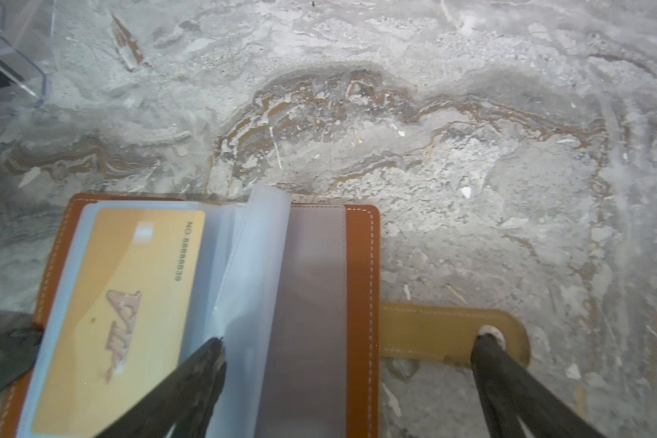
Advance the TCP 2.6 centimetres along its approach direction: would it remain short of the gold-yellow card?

no

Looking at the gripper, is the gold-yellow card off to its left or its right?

left

